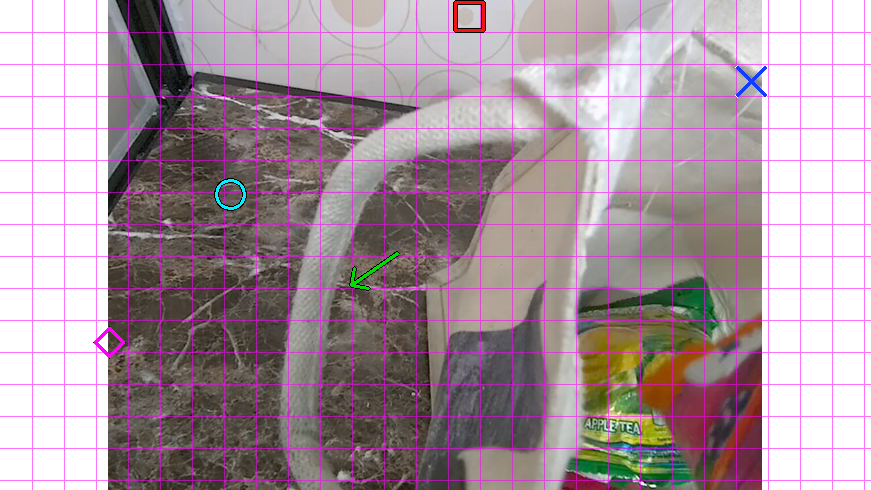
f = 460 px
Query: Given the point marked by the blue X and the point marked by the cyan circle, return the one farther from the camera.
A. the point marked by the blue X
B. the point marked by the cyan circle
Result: B. the point marked by the cyan circle
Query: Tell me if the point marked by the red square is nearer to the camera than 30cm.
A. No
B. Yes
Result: A. No
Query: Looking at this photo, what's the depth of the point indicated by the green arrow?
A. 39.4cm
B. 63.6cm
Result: A. 39.4cm
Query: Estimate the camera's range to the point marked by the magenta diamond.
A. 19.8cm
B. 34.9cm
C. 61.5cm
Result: B. 34.9cm
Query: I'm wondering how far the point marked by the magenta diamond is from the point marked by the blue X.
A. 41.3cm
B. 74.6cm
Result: A. 41.3cm
